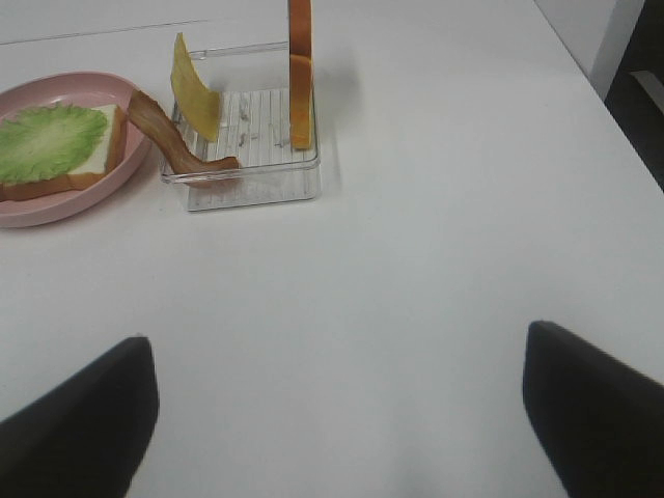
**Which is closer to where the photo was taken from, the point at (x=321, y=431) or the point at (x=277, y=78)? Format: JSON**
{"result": "point at (x=321, y=431)"}

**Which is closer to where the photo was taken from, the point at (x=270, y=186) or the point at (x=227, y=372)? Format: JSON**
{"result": "point at (x=227, y=372)"}

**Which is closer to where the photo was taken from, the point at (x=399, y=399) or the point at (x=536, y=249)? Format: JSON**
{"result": "point at (x=399, y=399)"}

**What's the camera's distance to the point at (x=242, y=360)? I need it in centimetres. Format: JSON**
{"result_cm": 36.9}

